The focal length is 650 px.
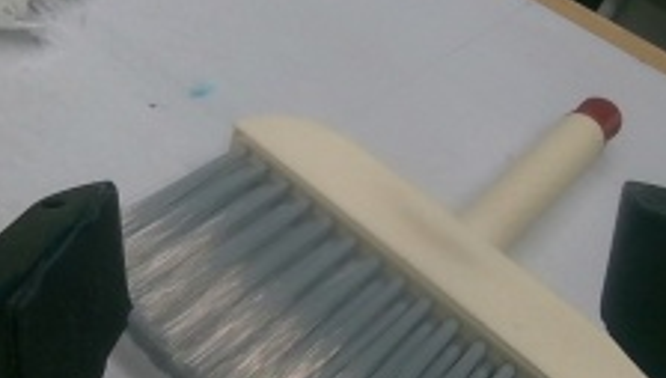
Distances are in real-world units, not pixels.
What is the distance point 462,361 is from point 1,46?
0.658 ft

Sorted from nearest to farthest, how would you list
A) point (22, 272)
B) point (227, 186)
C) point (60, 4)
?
point (22, 272) → point (227, 186) → point (60, 4)

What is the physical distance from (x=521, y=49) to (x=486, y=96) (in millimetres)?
71

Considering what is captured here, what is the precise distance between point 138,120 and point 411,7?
0.651ft

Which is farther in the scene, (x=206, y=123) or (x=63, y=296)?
(x=206, y=123)

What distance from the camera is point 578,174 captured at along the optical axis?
0.295 metres

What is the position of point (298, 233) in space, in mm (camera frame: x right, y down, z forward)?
(-11, 14, 198)

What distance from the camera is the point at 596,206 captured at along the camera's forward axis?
0.935 feet

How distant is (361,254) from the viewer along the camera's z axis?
198 millimetres

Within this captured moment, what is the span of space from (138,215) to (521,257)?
141mm

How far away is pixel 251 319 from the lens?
0.173 m

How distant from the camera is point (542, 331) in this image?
0.609ft

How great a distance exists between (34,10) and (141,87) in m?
0.061

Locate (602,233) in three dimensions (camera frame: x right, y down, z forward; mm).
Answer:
(112, 19, 272)

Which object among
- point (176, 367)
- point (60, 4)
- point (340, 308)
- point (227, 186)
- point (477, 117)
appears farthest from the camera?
point (477, 117)

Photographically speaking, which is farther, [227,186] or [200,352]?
[227,186]

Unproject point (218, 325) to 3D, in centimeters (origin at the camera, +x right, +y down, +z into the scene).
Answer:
(-3.0, 3.6, 17.0)

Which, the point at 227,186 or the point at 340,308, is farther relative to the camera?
the point at 227,186

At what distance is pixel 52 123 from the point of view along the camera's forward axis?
220mm

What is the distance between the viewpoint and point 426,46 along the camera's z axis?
1.134 ft

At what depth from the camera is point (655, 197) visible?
0.092 m

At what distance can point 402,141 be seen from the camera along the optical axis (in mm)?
277

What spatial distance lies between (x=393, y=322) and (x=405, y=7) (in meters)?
0.237
